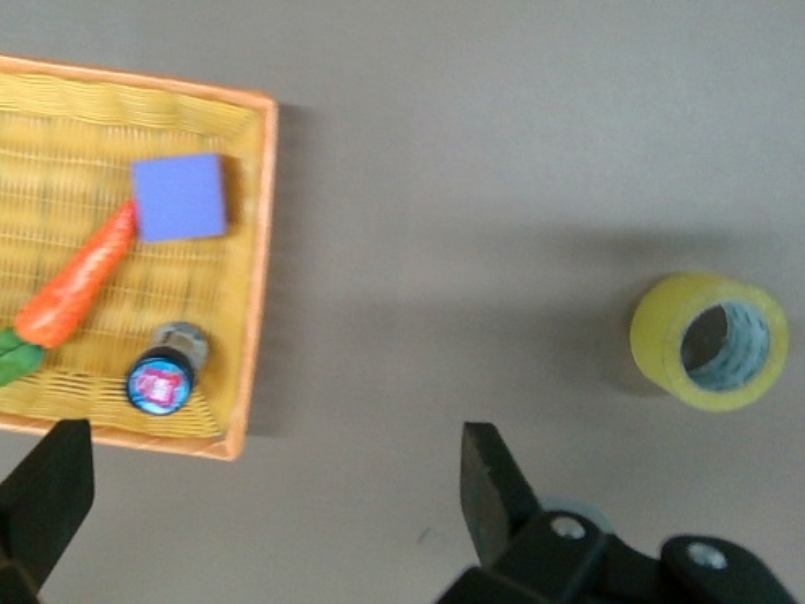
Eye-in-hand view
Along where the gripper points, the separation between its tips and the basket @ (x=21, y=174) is 0.36 metres.
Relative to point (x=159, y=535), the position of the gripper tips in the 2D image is higher.
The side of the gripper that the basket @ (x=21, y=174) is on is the left.
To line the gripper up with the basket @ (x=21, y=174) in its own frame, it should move 0.23 metres left and 0.07 metres up.
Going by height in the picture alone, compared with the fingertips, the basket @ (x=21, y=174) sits higher.
